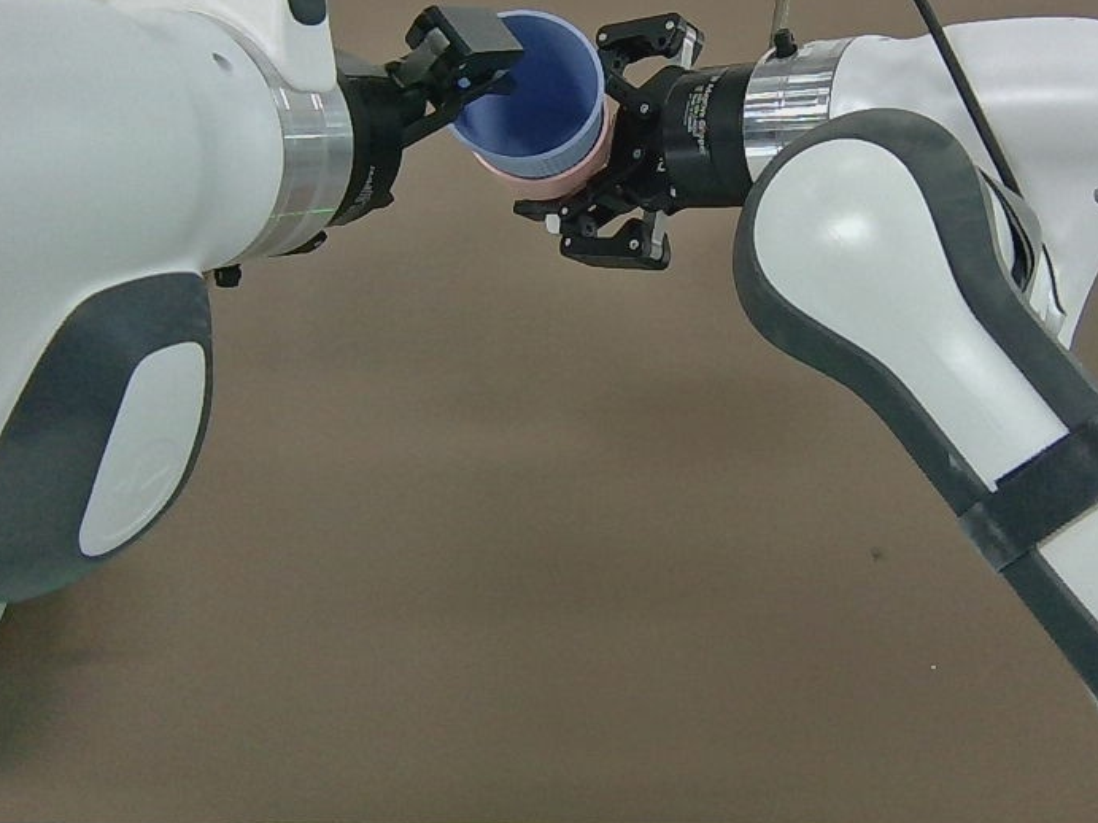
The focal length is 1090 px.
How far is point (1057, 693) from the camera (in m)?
0.82
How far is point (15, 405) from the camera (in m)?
0.28
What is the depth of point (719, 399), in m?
0.85
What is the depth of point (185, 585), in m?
0.82
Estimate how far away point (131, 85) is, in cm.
28.8
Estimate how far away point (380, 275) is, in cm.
85.7
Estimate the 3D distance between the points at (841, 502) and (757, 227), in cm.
49.0
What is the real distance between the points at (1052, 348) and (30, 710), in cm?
81.9
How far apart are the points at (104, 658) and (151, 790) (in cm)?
10.4
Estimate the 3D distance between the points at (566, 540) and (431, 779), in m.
0.20
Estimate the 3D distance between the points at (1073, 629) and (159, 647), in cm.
72.3
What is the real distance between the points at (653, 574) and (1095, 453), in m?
0.55
